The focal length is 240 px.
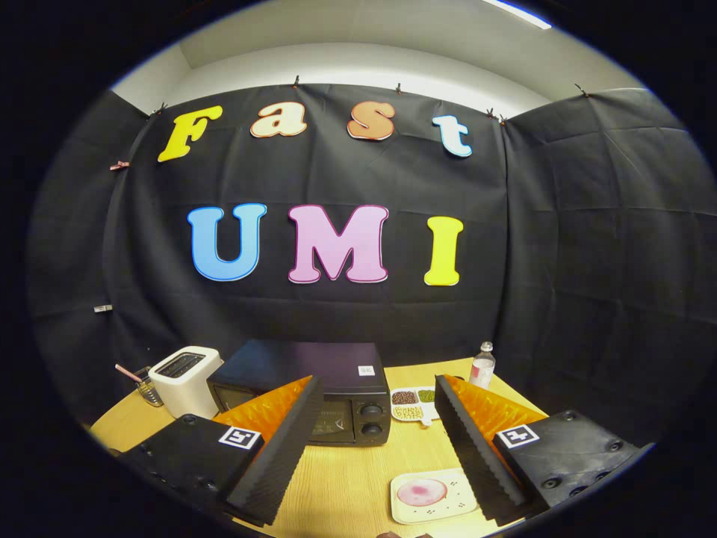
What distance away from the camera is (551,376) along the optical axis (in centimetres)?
69.3

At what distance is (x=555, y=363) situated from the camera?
69.4 cm

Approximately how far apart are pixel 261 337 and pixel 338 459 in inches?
24.01

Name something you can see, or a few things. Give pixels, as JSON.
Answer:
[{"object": "table", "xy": [340, 478]}]

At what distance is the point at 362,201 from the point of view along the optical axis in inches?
34.75

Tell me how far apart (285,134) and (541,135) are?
1.16 metres

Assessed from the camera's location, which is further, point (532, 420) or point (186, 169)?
point (186, 169)

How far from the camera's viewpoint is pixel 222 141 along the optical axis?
0.77 m

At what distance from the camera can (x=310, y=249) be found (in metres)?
0.85

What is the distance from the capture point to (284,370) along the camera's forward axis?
0.39 meters

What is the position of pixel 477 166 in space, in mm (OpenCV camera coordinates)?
(547, -566, 963)

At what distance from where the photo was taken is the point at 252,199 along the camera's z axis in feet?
2.65

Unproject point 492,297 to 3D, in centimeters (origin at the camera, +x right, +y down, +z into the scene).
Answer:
(61.2, 14.3, 99.7)

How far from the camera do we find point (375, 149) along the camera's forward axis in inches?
34.83

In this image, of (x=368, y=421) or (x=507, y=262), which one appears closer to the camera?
(x=368, y=421)

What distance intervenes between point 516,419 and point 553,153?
3.987ft

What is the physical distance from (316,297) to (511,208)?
0.99 meters
